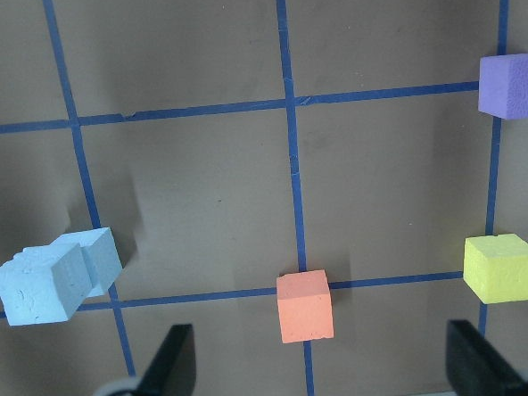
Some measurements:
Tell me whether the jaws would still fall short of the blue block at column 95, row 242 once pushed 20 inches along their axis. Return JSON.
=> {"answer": false}
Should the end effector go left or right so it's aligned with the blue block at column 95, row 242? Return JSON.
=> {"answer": "left"}
